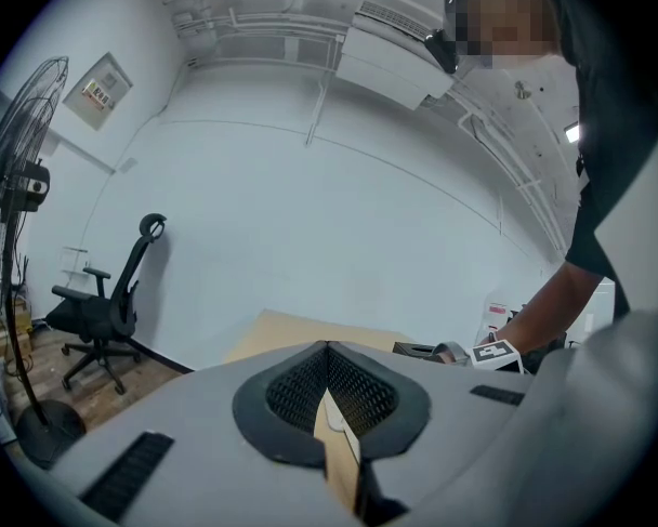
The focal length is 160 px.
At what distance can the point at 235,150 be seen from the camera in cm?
99.3

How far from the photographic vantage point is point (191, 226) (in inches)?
36.40

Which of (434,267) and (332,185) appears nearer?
(332,185)

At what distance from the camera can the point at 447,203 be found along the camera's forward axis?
134.8cm

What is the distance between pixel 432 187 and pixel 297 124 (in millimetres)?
1330

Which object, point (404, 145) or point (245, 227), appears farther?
point (404, 145)

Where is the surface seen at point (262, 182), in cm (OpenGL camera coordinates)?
(-46.8, 57.5, -103.2)

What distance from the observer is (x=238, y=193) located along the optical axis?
1.00 m

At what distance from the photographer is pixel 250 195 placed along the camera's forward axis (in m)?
1.01

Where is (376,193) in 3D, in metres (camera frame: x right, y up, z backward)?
(0.369, 0.550, -1.193)

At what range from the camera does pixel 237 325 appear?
971 mm

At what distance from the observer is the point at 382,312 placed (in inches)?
45.98

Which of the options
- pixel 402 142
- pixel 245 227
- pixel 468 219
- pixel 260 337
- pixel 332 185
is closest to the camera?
pixel 260 337

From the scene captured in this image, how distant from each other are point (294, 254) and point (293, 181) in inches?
20.92

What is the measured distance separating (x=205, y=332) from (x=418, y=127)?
272.6cm

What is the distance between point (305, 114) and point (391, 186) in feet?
3.21

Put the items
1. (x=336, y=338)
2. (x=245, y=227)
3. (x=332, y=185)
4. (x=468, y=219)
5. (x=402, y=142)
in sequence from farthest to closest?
1. (x=468, y=219)
2. (x=402, y=142)
3. (x=332, y=185)
4. (x=245, y=227)
5. (x=336, y=338)

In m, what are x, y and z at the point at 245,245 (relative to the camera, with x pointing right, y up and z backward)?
(-0.552, 0.121, -1.000)

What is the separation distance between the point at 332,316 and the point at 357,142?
55.66 inches

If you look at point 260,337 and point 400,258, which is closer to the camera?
point 260,337

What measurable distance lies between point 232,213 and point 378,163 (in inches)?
47.33

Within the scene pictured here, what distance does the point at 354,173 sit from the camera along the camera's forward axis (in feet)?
3.83

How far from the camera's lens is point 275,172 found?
3.448 ft
